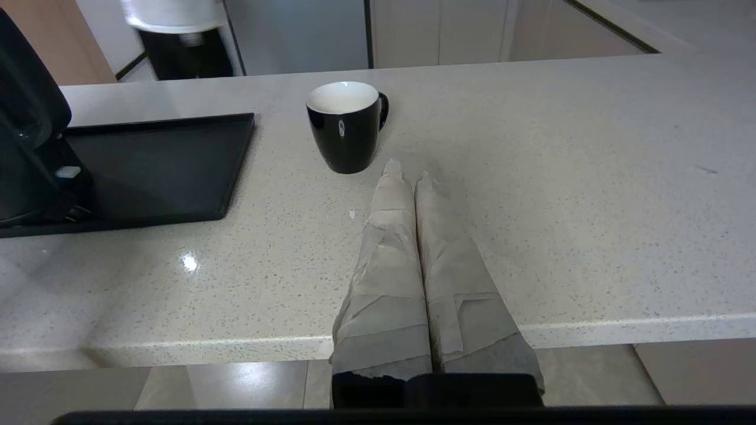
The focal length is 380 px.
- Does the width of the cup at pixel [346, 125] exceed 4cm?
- Yes
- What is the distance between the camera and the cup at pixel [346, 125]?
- 44.1cm
